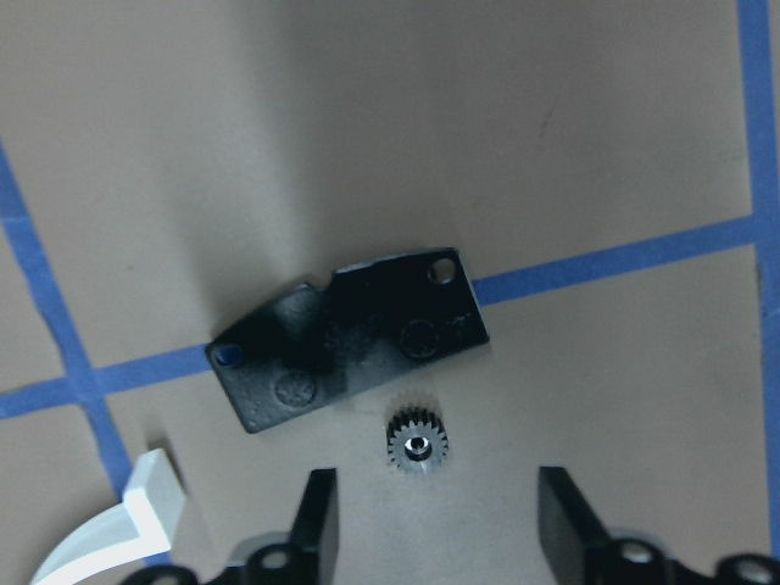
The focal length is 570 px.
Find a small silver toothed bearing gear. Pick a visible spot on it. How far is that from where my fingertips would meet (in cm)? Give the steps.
Where the fingertips would meet: pixel (437, 497), depth ≈ 16.0 cm
Small silver toothed bearing gear: pixel (418, 444), depth ≈ 20.1 cm
Forward = object depth - fingertip depth = 20.1 - 16.0 = 4.1 cm
Right of the fingertips ≈ -0.3 cm
Down from the fingertips ≈ -0.4 cm
Total distance = √(forward² + right² + down²) = √(4.1² + (-0.3)² + (-0.4)²) = 4.1 cm
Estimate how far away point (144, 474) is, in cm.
18.4
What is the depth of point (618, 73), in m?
0.179
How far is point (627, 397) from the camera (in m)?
0.208
